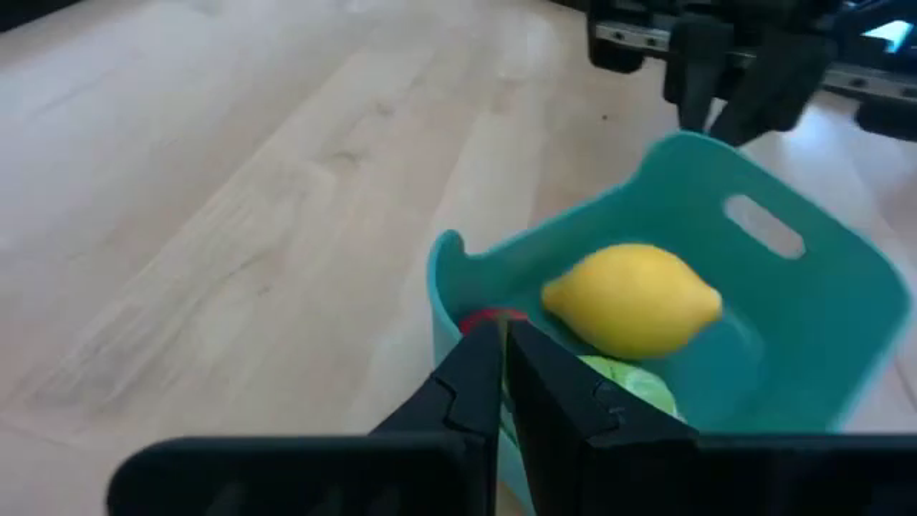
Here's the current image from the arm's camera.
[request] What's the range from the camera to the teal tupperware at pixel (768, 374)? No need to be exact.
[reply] 18 cm.
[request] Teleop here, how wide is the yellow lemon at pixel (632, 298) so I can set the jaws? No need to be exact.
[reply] 5 cm.
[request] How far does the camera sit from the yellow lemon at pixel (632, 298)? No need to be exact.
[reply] 16 cm.
